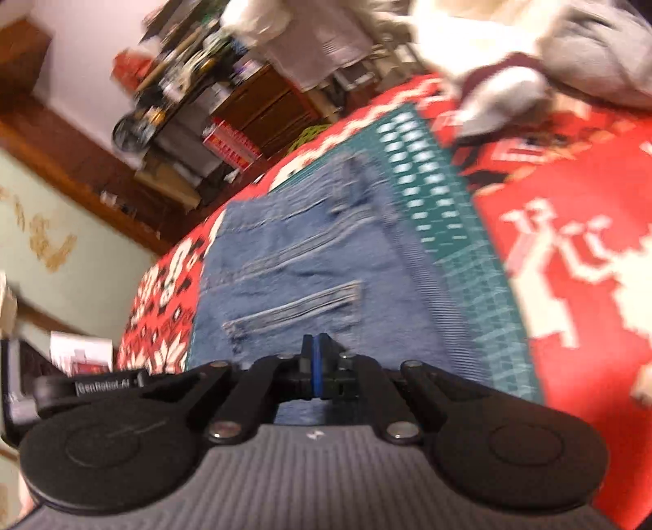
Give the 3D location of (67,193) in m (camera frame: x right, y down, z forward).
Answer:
(-1.438, -0.431, 1.290)

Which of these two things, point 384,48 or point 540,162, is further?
point 384,48

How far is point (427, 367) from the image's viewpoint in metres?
0.084

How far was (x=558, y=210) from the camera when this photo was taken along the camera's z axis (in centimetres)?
11.9

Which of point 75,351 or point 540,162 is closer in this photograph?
point 540,162

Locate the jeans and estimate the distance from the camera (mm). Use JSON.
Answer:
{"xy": [294, 253], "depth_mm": 209}

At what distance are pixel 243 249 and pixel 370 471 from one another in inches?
8.75

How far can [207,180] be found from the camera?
2320 mm

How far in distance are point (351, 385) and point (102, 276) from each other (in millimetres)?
1764

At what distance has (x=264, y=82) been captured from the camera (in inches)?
57.95

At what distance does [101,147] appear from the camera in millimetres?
2047

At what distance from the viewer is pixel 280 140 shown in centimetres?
179.2

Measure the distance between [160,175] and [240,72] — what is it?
1327mm

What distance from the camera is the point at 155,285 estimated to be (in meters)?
0.506

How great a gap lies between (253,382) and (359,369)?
3.3cm

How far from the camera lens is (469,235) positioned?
152 millimetres

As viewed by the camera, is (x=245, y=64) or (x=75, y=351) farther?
(x=245, y=64)

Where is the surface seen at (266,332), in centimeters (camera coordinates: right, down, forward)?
(-3.0, 4.1, 18.7)
